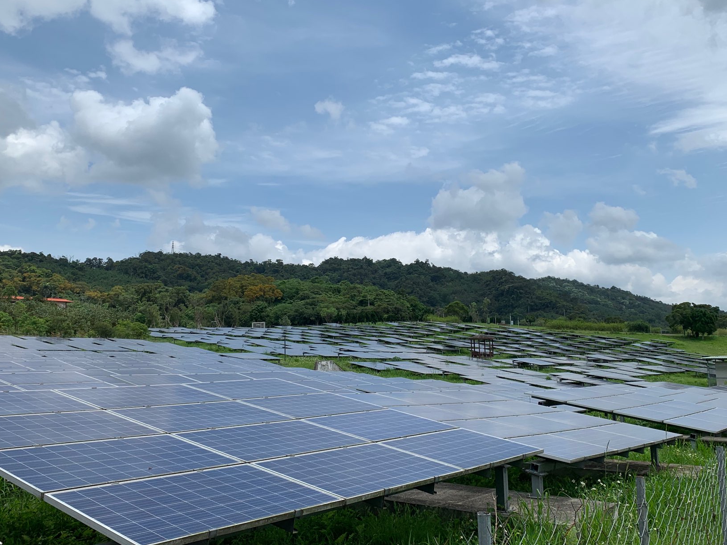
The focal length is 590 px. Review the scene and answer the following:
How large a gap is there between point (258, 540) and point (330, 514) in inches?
47.6

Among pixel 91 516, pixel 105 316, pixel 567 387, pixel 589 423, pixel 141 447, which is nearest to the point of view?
pixel 91 516

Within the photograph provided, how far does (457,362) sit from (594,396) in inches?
631

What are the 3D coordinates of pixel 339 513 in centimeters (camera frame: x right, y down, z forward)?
(-35, 352, 859)

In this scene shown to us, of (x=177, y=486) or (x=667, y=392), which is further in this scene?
(x=667, y=392)

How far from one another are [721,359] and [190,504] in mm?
40682

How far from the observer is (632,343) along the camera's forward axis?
248ft

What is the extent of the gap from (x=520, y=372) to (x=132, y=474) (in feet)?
86.7

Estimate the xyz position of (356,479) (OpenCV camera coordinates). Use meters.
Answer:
(-0.08, 2.29, 6.52)

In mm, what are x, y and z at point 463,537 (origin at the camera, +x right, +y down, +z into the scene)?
(1222, 3239, 7224)

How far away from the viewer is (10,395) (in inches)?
381

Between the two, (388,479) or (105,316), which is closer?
(388,479)

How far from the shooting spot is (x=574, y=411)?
1531 centimetres

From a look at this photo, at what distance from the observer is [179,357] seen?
25.9 m

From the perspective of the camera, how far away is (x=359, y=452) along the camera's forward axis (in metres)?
7.65

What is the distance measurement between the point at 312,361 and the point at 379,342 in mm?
21911

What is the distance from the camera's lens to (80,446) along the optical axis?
6.73 m

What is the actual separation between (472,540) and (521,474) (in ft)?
15.3

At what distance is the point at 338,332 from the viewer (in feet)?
225

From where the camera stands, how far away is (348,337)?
210 feet

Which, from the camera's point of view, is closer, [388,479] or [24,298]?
[388,479]

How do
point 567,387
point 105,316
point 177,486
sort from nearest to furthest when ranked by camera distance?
point 177,486
point 567,387
point 105,316

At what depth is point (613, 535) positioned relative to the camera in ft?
23.5
